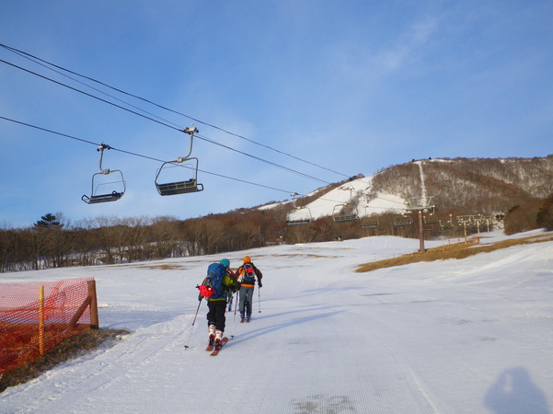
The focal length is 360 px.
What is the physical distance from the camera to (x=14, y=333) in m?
7.82

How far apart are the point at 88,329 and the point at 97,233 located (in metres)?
74.1

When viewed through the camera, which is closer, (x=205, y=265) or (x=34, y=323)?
(x=34, y=323)

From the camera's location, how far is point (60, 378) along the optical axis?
6.34 m

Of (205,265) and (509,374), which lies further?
(205,265)

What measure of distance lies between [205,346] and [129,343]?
6.33 ft

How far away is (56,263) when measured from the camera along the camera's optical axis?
234ft

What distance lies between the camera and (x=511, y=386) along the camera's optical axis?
4587 mm

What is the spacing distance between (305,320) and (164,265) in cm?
4490

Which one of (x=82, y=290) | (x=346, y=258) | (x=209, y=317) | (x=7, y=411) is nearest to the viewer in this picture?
(x=7, y=411)

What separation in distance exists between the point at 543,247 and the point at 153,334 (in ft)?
88.0

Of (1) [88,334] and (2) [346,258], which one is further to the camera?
(2) [346,258]

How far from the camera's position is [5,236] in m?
65.3

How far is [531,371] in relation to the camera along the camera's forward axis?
16.6 ft

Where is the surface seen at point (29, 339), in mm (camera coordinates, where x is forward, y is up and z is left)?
(7695, -2774, 5141)

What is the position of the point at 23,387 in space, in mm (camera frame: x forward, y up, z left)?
(5956, -2916, 4077)

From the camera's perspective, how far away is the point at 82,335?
345 inches

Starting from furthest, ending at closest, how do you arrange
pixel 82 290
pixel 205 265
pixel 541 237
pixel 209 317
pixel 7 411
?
pixel 205 265 → pixel 541 237 → pixel 82 290 → pixel 209 317 → pixel 7 411

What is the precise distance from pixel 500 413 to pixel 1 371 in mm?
7624

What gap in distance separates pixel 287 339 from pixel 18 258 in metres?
76.2

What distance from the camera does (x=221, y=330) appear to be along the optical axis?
7857 millimetres

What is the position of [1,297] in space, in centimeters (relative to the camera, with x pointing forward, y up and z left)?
(1475, -362, 1098)

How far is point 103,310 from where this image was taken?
15522 millimetres
